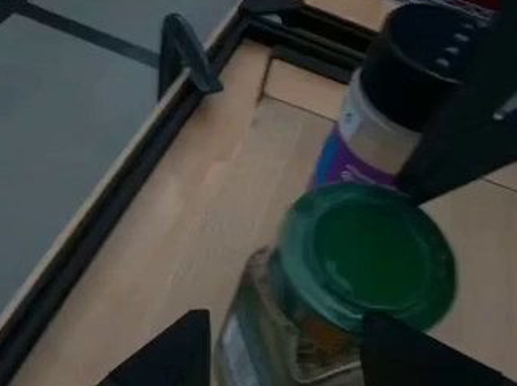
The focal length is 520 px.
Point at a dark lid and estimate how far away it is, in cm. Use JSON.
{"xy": [419, 51], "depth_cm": 16.7}
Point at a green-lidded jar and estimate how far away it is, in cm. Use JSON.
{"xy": [358, 259], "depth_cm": 12.0}
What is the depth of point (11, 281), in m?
1.207
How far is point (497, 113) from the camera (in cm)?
11.1
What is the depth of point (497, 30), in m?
0.108
